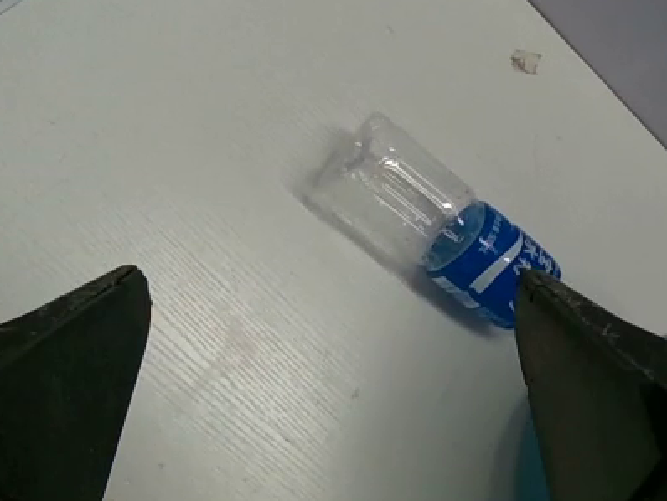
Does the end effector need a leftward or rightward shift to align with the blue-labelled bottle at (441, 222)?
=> right
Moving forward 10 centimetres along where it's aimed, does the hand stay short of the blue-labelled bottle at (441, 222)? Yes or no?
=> Yes
